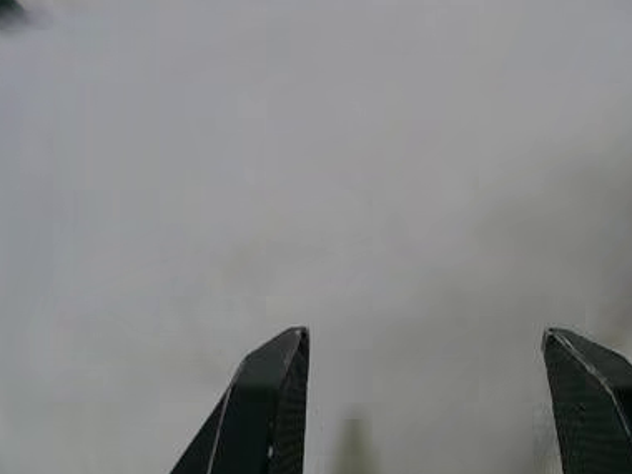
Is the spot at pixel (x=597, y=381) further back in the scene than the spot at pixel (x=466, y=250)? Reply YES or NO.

NO

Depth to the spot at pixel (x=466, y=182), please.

181 mm

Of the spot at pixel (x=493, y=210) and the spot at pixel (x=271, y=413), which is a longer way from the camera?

The spot at pixel (x=493, y=210)

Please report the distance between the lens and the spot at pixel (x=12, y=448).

172 mm

